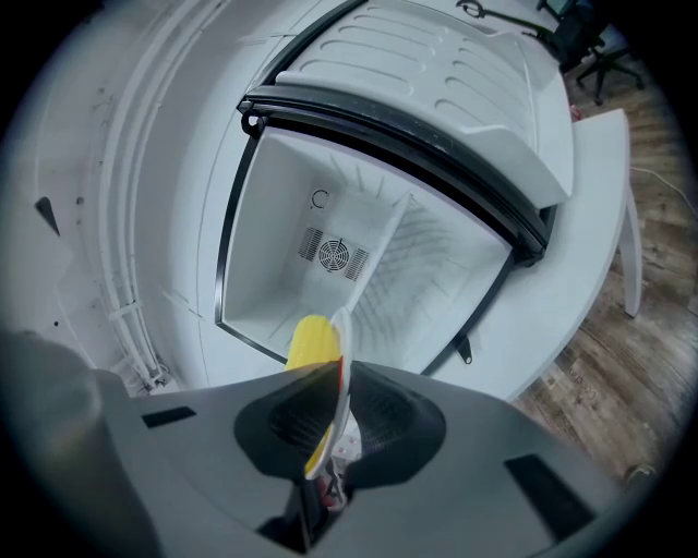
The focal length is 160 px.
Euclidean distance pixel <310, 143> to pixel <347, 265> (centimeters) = 30.3
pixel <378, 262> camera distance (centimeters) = 26.2
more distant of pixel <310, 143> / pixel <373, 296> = pixel <373, 296>
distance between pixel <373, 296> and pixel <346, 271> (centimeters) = 10.6
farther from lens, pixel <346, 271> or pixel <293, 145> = pixel <346, 271>
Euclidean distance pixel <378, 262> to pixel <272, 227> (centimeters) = 23.7
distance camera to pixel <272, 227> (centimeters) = 33.0
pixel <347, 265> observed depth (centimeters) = 44.5
